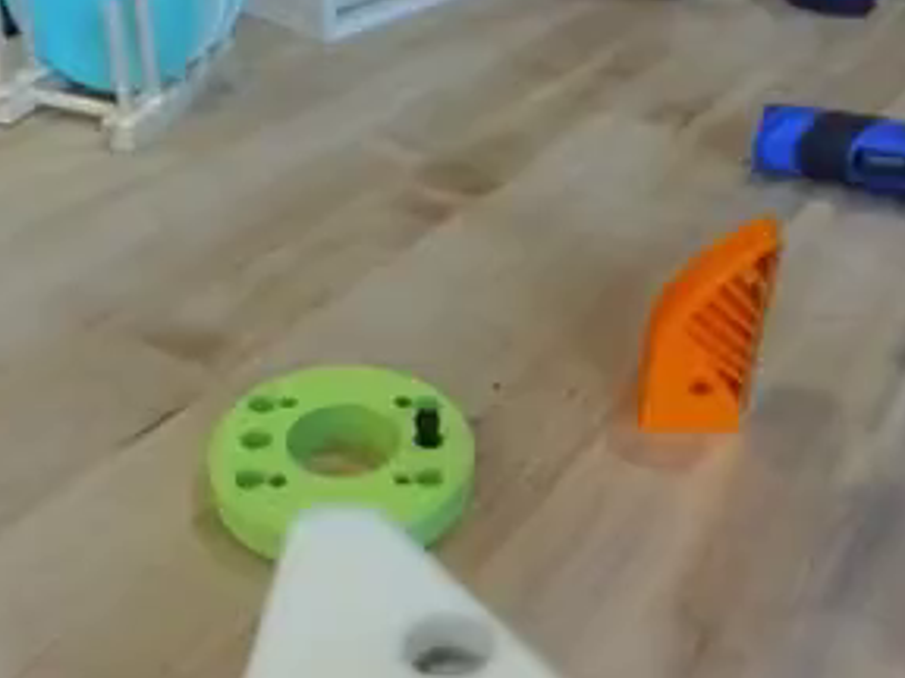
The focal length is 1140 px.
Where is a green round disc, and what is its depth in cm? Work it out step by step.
Pixel: (344, 434)
Edge pixels: (208, 469), (474, 448)
Size in pixels = sqrt((474 - 208)^2 + (469 - 448)^2) = 267 px
True size ≈ 8.8 cm
Depth = focal length * true size / size in pixels = 1140 * 8.8 / 267 = 37.6 cm
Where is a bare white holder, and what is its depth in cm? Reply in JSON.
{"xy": [142, 108], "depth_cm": 58.1}
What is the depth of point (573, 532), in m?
0.40
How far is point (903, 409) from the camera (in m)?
0.47
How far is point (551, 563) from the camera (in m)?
0.38
